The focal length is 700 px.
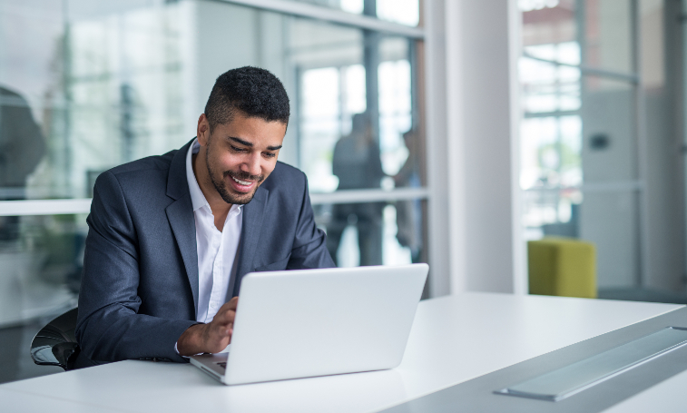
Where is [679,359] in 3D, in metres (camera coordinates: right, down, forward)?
(0.67, 0.31, 1.40)

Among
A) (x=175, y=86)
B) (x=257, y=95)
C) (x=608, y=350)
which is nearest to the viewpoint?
(x=608, y=350)

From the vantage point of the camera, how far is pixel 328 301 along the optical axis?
4.04ft

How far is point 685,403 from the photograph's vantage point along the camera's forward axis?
49.7 inches

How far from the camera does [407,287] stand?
1299mm

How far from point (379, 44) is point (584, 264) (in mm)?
2159

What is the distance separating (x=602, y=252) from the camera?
632 centimetres

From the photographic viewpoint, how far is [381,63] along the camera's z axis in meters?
4.11

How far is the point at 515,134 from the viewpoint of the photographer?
12.9 feet

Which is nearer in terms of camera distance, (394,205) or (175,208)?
(175,208)

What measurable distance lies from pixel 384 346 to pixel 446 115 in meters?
3.05

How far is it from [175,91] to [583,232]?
412 centimetres

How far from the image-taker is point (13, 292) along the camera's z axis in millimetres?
2638

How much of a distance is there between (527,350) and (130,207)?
1017 mm

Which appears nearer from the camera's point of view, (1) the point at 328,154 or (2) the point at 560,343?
(2) the point at 560,343

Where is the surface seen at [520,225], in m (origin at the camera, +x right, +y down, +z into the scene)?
(1.00, 0.11, 3.98)

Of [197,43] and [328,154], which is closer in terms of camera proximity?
[197,43]

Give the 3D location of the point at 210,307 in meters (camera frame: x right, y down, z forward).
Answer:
(-0.36, 0.28, 1.92)

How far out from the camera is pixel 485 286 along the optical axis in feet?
13.6

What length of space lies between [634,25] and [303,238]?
18.0 ft

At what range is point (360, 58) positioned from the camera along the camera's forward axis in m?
3.99

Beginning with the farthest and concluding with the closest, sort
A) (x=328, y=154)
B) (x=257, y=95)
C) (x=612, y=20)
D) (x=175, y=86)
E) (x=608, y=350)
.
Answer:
(x=612, y=20) → (x=328, y=154) → (x=175, y=86) → (x=257, y=95) → (x=608, y=350)

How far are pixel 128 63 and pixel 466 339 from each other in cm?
194
